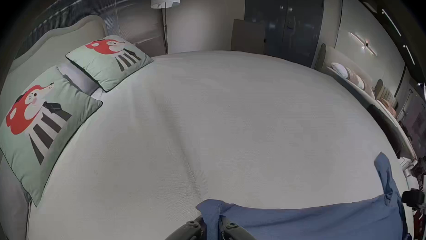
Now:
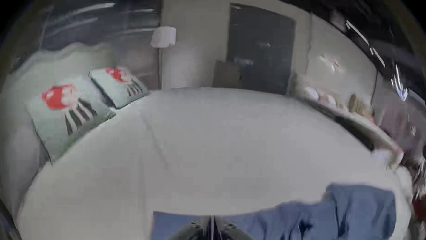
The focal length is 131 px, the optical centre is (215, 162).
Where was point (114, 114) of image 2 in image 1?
[99, 104]
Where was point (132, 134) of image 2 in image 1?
[120, 170]
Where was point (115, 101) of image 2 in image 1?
[103, 81]
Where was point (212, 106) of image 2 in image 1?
[256, 90]
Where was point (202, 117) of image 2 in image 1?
[252, 124]
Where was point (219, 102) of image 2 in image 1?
[262, 81]
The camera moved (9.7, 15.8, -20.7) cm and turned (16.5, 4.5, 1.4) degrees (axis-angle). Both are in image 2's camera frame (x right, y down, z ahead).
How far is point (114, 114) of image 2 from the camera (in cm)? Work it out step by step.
In image 1: (99, 104)
Lens distortion: too large to triangulate
Depth ≈ 53.9 cm
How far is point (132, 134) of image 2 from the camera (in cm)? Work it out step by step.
In image 1: (120, 170)
Lens distortion: too large to triangulate
Depth ≈ 36.9 cm
